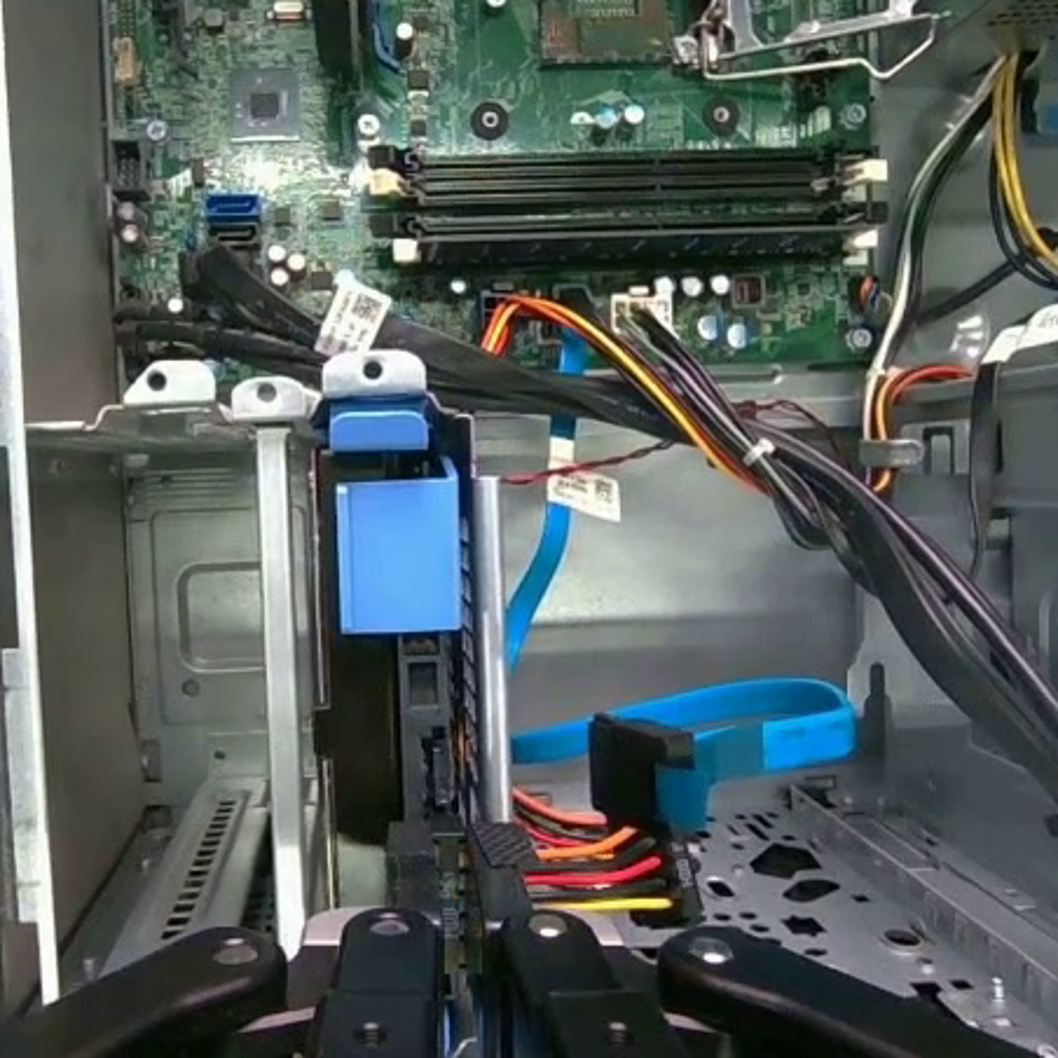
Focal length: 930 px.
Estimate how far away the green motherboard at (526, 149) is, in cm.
29.7
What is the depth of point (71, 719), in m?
0.224
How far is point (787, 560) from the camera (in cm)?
32.3
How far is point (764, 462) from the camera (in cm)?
24.3
